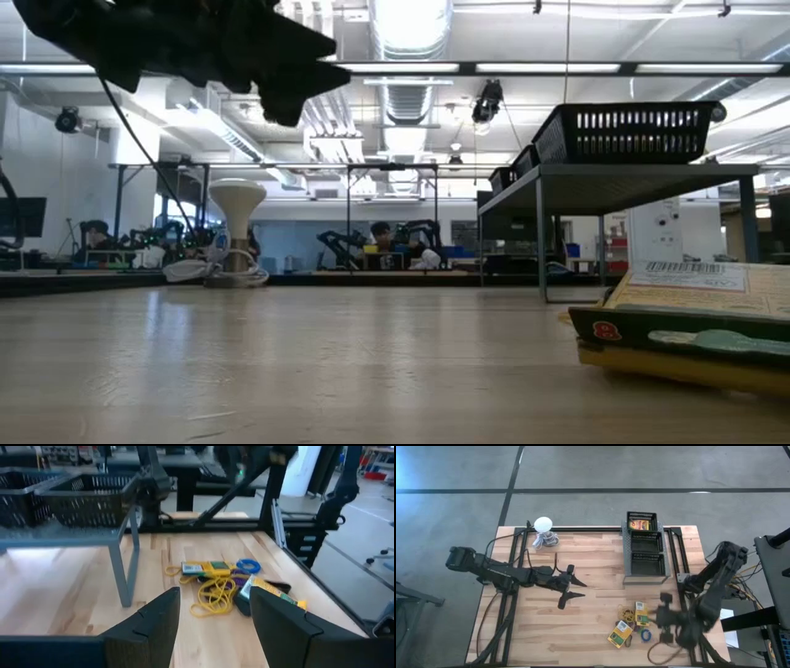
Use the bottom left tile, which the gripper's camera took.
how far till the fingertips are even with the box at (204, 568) The box at (204, 568) is 0.284 m ahead.
